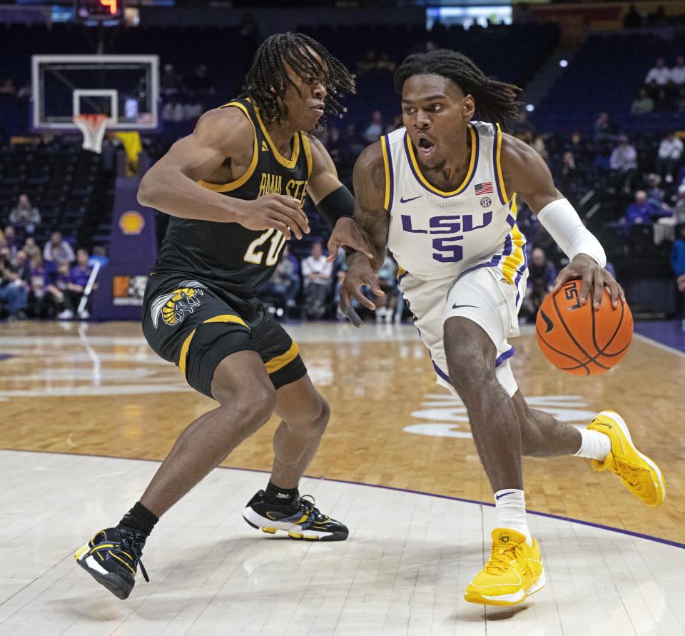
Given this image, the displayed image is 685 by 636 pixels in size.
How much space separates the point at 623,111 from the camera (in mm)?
22812

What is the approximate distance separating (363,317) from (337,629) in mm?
13125

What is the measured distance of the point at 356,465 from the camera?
485 centimetres

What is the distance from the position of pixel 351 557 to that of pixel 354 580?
0.28 metres

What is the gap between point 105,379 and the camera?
27.4 feet

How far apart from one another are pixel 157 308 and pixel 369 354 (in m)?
7.21

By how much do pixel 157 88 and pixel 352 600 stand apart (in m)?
14.8

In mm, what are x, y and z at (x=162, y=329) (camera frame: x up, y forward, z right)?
(-38, 3119, -600)

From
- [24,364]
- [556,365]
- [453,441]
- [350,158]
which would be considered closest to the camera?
[556,365]

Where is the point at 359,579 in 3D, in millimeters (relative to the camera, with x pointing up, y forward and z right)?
(-846, 3033, 54)

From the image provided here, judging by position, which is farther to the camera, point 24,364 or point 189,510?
point 24,364

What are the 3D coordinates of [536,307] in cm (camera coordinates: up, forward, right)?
(17, 1449, 300)

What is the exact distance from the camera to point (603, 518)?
3.78 metres

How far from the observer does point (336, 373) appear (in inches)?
340

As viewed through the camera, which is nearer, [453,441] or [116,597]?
[116,597]

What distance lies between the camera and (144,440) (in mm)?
5531

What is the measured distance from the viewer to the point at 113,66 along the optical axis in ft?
53.4

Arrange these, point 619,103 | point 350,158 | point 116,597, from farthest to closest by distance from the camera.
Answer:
point 619,103
point 350,158
point 116,597

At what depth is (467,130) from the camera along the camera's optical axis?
331 centimetres

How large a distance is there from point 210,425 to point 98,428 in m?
3.31

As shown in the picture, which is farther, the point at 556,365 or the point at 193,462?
the point at 556,365

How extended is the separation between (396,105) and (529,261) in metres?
10.7

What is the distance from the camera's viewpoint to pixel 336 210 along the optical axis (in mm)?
3621
